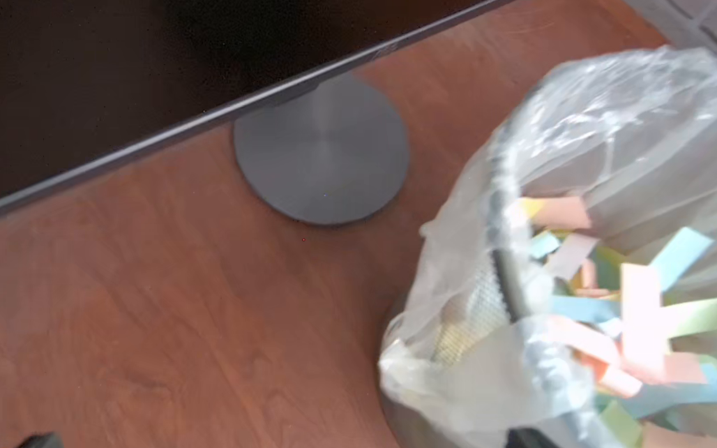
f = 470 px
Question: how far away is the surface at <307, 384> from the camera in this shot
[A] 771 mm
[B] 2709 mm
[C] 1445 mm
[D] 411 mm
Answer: D

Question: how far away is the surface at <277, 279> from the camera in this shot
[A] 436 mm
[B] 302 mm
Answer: A

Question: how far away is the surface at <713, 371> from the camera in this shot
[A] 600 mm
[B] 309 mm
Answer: B

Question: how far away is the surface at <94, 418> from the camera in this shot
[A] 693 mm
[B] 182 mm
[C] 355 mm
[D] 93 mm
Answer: C

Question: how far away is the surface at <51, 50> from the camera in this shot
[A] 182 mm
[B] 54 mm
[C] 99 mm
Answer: A

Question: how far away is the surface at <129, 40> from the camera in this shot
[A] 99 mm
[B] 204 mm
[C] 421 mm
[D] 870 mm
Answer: B

